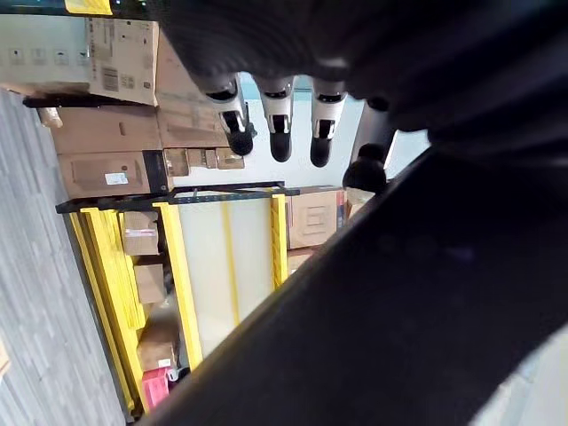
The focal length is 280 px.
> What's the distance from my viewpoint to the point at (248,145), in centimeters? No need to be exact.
17 cm
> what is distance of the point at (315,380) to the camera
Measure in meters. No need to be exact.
0.07 m
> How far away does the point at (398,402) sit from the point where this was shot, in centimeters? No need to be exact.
6 cm
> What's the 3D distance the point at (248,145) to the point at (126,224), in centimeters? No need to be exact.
153 cm
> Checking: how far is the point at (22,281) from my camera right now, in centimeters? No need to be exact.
97 cm
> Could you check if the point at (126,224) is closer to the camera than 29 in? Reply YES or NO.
NO
